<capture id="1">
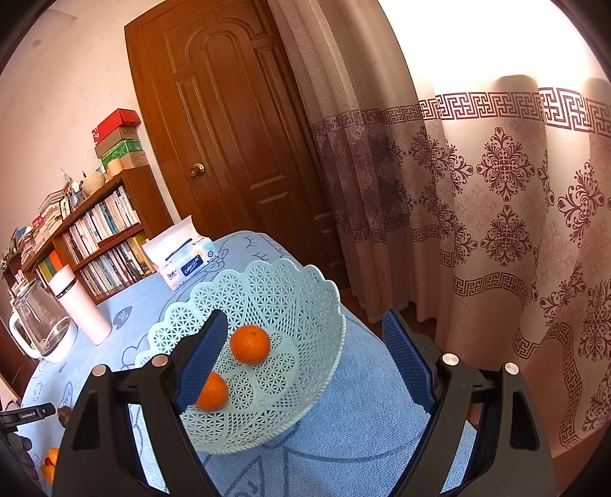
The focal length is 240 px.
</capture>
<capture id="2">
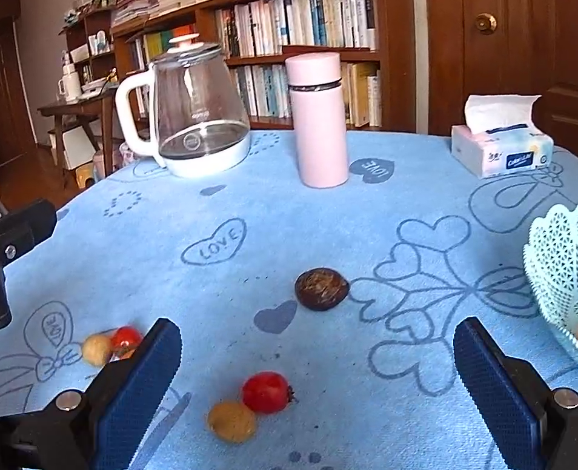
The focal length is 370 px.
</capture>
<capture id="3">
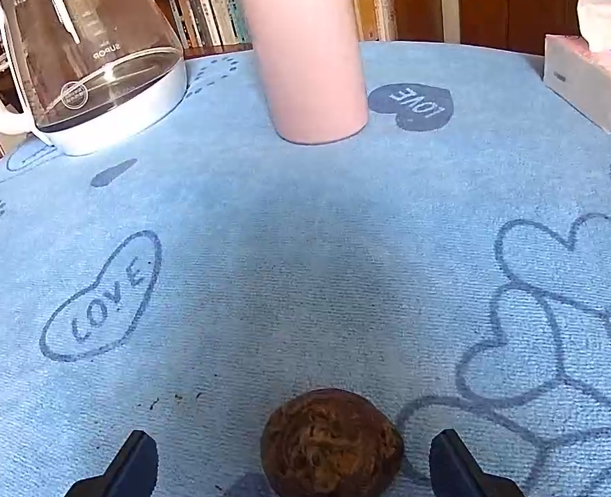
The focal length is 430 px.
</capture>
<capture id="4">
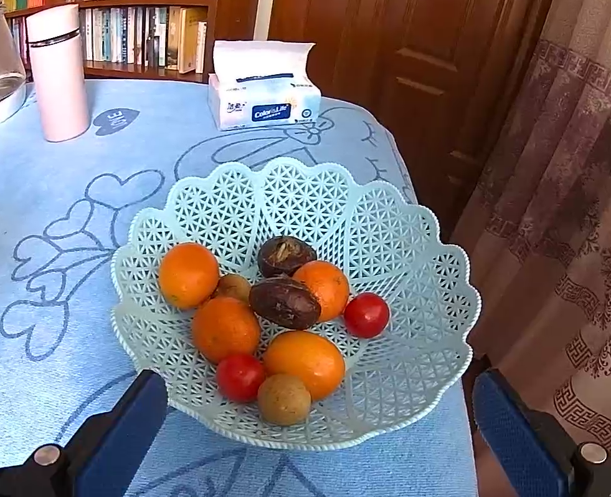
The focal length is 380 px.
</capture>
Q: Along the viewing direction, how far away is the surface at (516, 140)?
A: 75.2 cm
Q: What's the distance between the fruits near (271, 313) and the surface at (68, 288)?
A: 15.8 cm
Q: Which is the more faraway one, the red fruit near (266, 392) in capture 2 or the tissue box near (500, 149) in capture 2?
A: The tissue box
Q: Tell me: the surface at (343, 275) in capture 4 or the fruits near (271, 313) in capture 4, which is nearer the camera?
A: The fruits near (271, 313) in capture 4
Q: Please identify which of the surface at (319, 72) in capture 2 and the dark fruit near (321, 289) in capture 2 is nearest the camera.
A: The dark fruit near (321, 289) in capture 2
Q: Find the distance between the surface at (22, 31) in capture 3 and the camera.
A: 27.3 cm
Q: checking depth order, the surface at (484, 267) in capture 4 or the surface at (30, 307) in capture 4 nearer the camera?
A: The surface at (30, 307) in capture 4
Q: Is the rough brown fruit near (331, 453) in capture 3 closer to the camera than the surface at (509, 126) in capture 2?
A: Yep
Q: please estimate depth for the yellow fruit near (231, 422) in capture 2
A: 19.2 cm
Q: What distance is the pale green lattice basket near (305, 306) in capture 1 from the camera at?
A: 23.2 cm
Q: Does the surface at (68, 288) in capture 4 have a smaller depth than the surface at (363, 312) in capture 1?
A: Yep
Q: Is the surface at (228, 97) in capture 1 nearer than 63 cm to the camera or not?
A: Nope
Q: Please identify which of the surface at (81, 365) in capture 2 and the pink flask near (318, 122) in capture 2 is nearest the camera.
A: The surface at (81, 365) in capture 2
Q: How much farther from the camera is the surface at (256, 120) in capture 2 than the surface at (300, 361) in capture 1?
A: 124.7 cm
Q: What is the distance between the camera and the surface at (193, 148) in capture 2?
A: 51.2 cm
